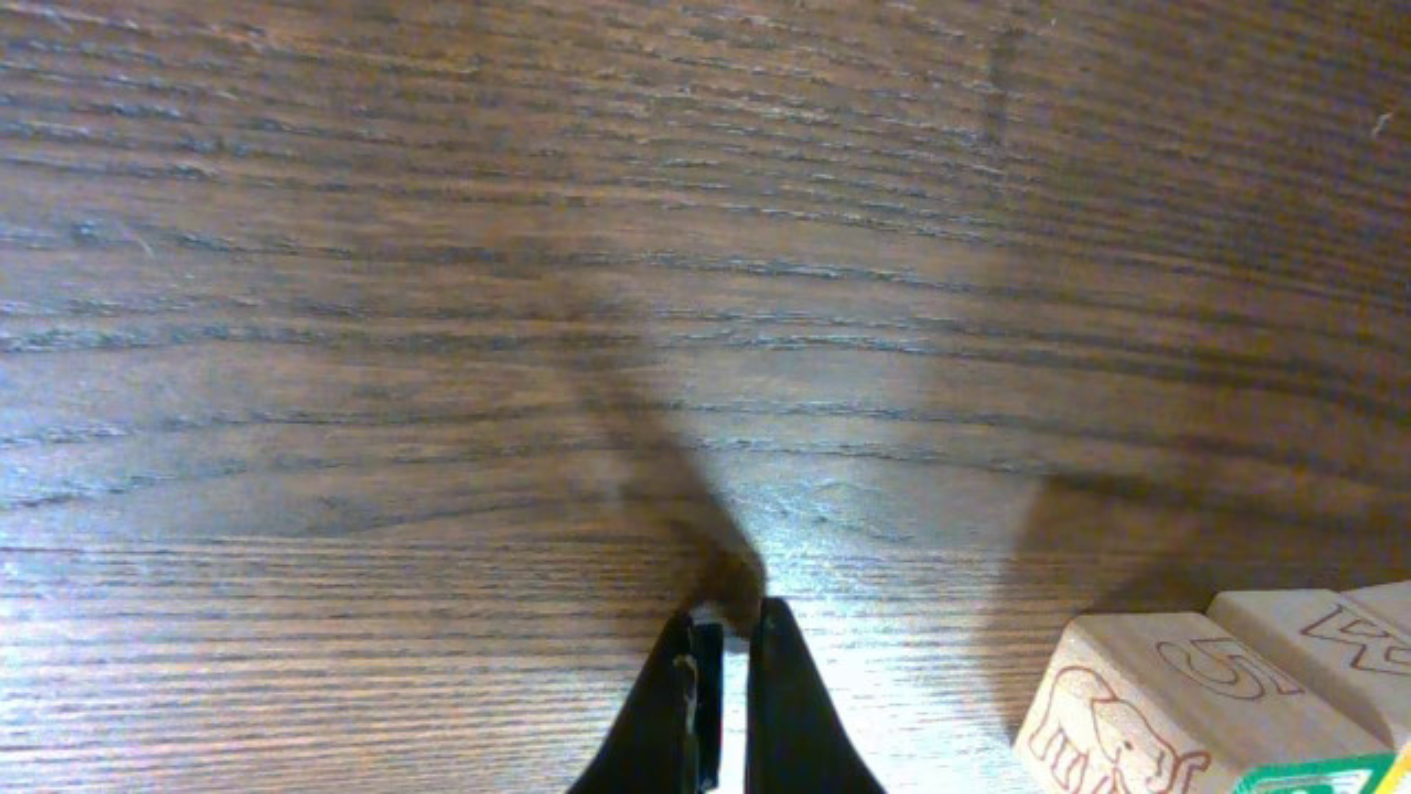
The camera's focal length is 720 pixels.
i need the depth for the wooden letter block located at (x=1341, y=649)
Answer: It's roughly 11.3 cm from the lens.
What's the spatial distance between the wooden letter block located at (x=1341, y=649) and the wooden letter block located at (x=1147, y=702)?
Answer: ~4.0 cm
